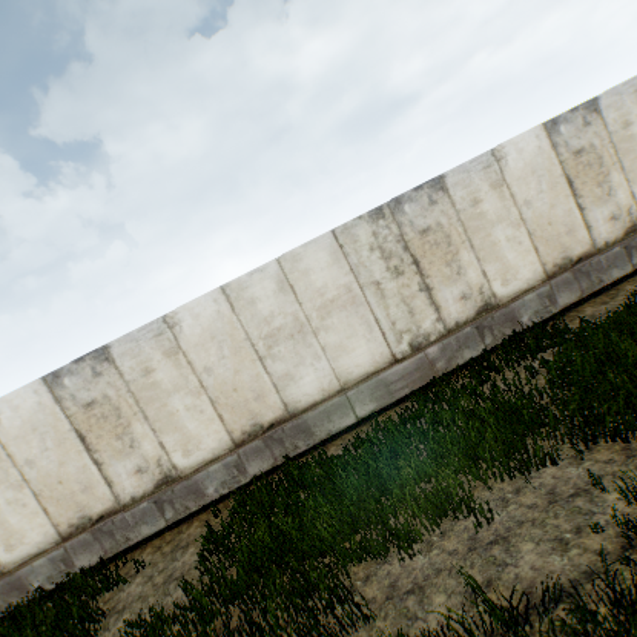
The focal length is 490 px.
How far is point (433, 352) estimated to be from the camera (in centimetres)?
1011

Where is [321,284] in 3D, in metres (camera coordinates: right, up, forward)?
(0.04, 0.65, 9.70)

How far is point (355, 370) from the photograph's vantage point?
9873mm

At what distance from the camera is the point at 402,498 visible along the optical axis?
6.21 metres

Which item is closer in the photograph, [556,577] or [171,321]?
[556,577]

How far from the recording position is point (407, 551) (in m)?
5.28

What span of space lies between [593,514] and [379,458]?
3.34 metres

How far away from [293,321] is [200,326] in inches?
71.0

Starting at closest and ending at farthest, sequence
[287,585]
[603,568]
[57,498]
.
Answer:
[603,568], [287,585], [57,498]

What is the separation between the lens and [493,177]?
1027 centimetres

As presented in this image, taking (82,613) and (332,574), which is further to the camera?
(82,613)

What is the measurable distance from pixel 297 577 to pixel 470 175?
26.8 ft

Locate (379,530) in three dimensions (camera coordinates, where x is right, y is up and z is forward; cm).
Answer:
(74, -258, 587)

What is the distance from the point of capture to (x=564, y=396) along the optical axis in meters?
7.30

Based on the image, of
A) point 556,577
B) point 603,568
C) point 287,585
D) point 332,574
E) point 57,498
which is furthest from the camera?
point 57,498

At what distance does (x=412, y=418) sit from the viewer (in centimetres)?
879

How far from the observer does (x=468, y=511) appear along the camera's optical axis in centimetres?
552

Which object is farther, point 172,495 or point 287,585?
point 172,495

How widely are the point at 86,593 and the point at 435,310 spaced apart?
8253mm

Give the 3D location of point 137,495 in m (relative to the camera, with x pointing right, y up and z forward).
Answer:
(-3.50, -3.41, 9.18)

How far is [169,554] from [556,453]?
652 centimetres

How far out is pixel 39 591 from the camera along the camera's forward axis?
8710 mm

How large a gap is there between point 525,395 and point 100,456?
759 centimetres
